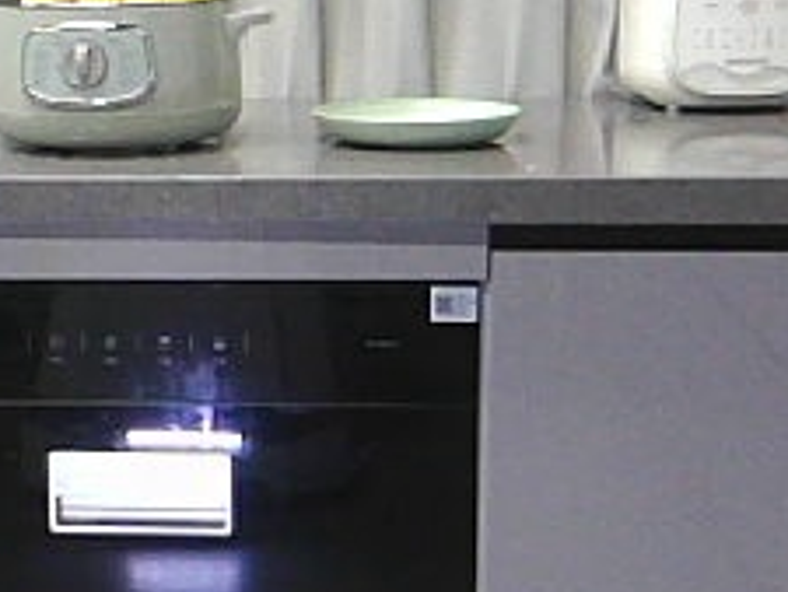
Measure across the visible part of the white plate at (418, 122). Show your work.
Physical span ≈ 17.4 cm
Endpoints: (320, 122), (513, 122)
Apparent span = 513 − 320 = 193 px
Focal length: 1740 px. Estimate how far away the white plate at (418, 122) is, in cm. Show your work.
Distance from the camera = focal length × physical span / apparent span = 1740 × 17.4 / 193 = 156.9 cm
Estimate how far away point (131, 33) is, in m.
1.498
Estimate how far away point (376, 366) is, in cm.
146.3
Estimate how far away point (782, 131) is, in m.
1.666
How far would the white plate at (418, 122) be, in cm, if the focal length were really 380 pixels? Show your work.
Distance from the camera = focal length × physical span / apparent span = 380 × 17.4 / 193 = 34.3 cm
